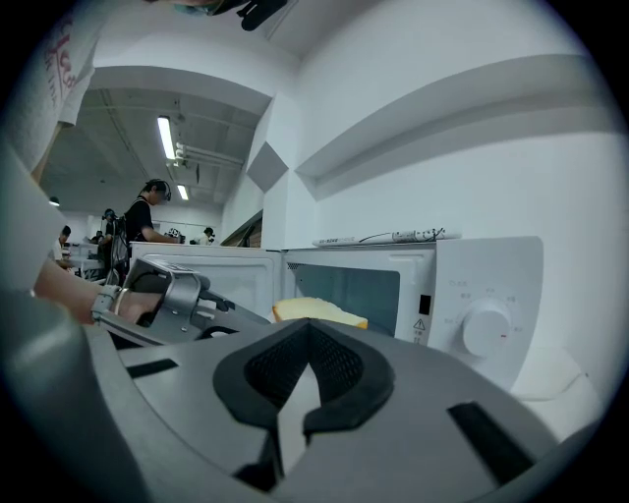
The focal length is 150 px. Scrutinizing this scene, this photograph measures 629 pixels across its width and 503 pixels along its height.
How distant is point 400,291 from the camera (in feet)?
0.548

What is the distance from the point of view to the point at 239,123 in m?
1.962

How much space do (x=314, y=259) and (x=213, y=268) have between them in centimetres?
22.3

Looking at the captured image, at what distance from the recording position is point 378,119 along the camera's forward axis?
15.79 inches

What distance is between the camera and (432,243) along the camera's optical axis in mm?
137

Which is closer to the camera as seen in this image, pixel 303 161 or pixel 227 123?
pixel 303 161

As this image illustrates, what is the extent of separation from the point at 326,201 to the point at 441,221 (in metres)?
0.562

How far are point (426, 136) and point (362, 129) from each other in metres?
0.238

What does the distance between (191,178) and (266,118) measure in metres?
3.850

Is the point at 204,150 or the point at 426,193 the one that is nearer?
the point at 426,193

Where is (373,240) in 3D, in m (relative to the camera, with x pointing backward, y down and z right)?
(-0.207, -0.011, 0.088)

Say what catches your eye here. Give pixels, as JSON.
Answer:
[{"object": "dial", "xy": [486, 329]}]

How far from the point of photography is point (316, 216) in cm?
85.3

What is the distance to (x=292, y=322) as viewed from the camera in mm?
98

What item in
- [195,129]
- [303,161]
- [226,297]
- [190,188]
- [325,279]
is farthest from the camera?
[190,188]

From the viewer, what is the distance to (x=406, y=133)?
17.05 inches

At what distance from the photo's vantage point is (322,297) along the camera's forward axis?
1.592 feet

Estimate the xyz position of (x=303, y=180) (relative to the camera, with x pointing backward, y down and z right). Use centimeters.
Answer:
(-81.7, -39.4, -6.0)
